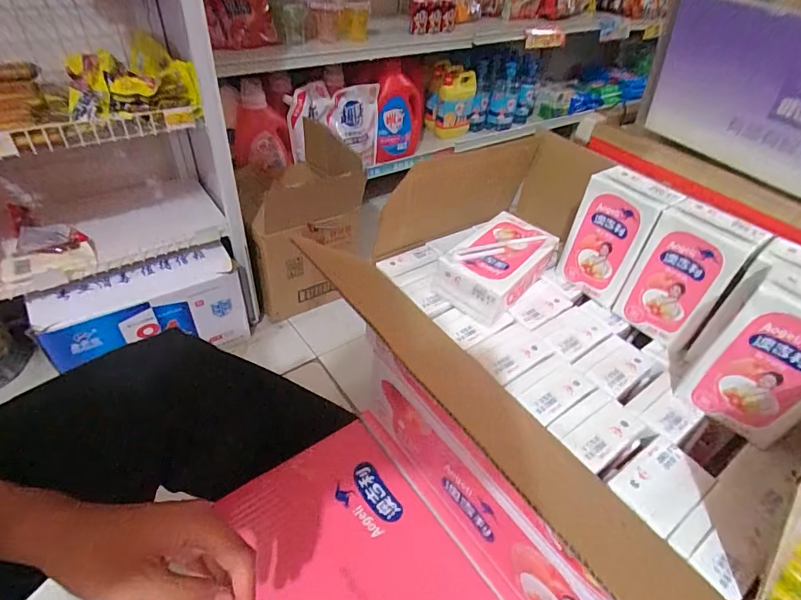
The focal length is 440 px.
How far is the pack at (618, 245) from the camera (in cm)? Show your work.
Endpoints: (643, 175), (570, 284)
Physical size ≈ 11.9 cm
Size in the image = √((643 − 570)² + (284 − 175)²) = 131 px
Distance from the camera = focal length × physical size ÷ size in the image = 440 × 11.9 ÷ 131 = 40.0 cm
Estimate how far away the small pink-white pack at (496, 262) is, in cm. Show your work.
Endpoints: (532, 224), (454, 306)
Physical size ≈ 10.4 cm
Size in the image = √((532 − 454)² + (306 − 224)²) = 113 px
Distance from the camera = focal length × physical size ÷ size in the image = 440 × 10.4 ÷ 113 = 40.5 cm
